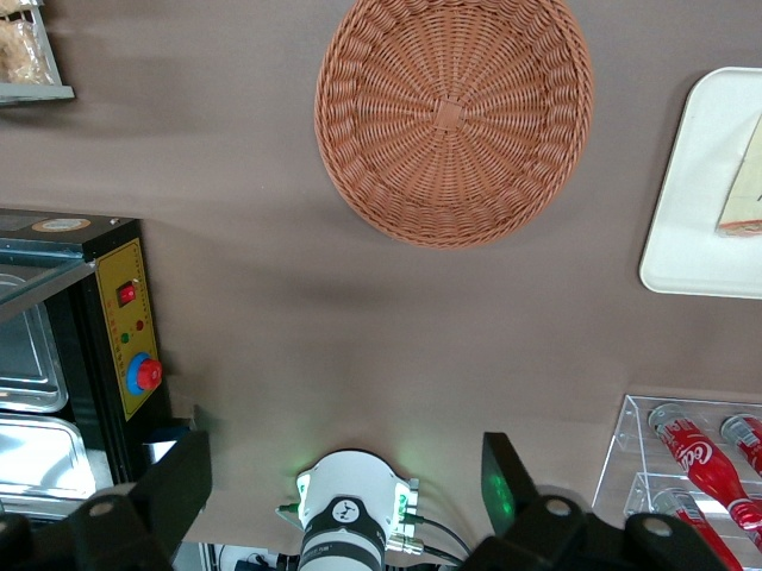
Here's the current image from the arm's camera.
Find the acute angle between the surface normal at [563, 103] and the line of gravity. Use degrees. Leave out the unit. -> 61
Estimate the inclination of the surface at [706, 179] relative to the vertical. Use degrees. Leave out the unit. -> 89
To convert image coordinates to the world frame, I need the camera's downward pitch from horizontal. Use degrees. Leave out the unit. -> 67
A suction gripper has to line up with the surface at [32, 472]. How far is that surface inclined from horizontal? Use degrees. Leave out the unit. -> 2
